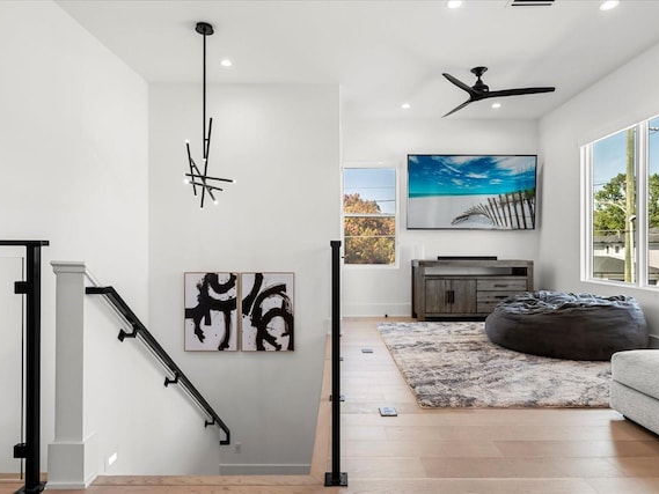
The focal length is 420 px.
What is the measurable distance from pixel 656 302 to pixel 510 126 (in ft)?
10.9

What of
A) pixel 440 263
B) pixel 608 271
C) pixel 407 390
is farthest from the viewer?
pixel 440 263

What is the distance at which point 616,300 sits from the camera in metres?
4.08

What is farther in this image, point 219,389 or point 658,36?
point 219,389

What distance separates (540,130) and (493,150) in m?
0.75

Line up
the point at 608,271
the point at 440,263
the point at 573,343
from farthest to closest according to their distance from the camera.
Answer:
the point at 440,263 → the point at 608,271 → the point at 573,343

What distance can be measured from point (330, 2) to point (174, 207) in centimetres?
280

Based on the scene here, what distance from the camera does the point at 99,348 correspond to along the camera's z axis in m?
2.32

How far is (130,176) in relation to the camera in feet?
14.6

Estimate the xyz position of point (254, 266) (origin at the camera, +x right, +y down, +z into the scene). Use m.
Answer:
(-0.86, 0.23, 4.86)

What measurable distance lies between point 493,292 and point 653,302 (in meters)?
1.99

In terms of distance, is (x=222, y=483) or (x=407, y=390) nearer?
(x=222, y=483)

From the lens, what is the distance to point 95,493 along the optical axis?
72.0 inches

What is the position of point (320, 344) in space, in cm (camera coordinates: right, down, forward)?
(-10, 111, 483)

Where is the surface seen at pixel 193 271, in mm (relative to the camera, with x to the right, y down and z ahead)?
(-1544, 278, 4862)

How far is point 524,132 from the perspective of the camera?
6.32 metres

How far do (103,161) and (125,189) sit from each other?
0.48 meters

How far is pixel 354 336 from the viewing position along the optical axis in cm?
503

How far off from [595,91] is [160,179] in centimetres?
513

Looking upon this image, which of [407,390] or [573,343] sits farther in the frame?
[573,343]

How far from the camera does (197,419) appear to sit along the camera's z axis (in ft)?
13.9

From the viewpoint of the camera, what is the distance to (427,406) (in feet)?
8.92

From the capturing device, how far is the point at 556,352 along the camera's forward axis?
3.76 meters
